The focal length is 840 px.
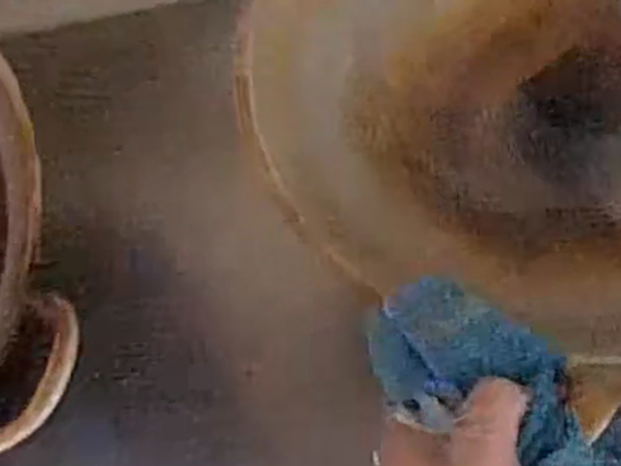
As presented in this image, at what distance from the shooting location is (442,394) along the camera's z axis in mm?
399

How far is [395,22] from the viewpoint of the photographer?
659mm

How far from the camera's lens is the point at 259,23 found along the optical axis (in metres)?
0.597

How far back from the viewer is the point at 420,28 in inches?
26.26

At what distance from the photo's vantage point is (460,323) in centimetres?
43.5

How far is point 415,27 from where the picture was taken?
66.5 centimetres
